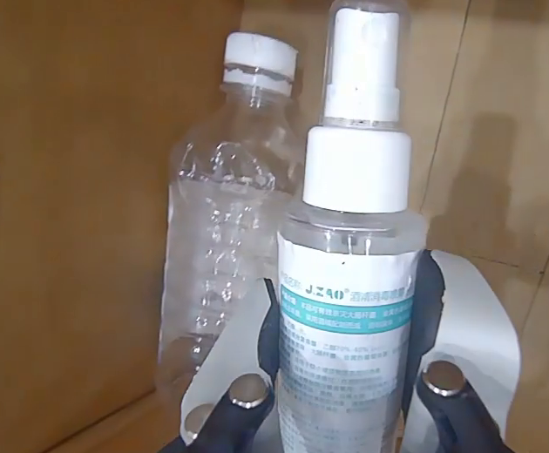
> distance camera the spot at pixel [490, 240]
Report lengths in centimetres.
Estimated at 17.8 cm.
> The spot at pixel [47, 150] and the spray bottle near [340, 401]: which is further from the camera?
That's the spot at pixel [47, 150].
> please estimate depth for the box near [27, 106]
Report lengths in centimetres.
16.0 cm.
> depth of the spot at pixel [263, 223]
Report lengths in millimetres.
188 mm or so.
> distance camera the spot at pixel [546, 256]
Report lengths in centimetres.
I'd estimate 16.5 cm.
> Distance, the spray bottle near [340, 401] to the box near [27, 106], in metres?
My estimate is 0.141 m.
